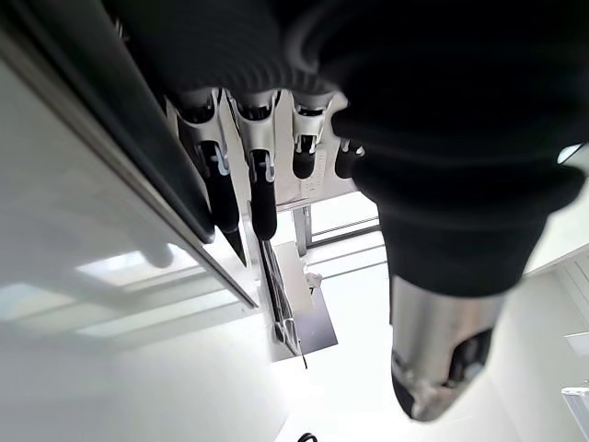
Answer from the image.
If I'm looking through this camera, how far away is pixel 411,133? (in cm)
5.1 cm
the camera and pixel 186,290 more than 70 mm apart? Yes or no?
Yes
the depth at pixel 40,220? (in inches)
1.9 in
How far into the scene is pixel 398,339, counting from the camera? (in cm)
8.4 cm
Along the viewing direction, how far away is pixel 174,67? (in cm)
6.8 cm
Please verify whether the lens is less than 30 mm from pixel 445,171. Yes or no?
No
